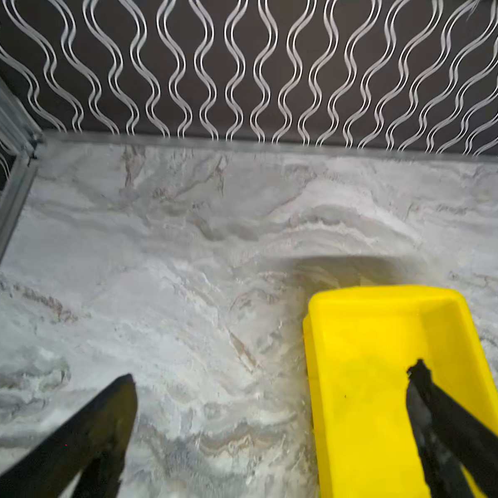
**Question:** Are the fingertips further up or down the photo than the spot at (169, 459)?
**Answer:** Up.

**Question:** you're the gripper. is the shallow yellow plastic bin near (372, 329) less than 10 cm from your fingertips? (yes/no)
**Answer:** No.

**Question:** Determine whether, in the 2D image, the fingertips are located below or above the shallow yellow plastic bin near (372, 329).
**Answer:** Below.

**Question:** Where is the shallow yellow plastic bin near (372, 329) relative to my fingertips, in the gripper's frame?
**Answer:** 12.5 cm right, 17.1 cm down, 20.8 cm forward.

